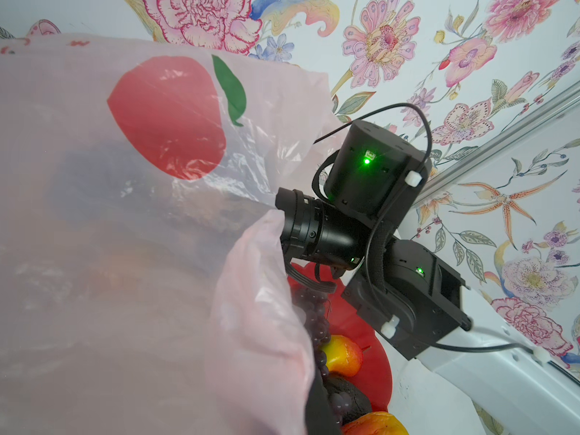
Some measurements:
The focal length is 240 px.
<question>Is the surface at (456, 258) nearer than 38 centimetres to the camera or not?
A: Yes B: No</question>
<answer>B</answer>
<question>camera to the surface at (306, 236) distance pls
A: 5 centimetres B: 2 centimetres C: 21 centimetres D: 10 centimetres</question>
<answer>C</answer>
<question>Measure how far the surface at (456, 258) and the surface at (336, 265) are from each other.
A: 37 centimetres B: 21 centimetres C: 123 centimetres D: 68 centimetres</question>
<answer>D</answer>
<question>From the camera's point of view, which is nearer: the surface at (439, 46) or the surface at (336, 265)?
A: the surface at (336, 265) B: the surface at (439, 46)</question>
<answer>A</answer>
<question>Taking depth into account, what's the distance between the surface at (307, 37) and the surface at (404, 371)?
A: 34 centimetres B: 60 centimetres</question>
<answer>B</answer>
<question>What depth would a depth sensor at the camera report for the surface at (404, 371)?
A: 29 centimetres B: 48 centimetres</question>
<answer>B</answer>
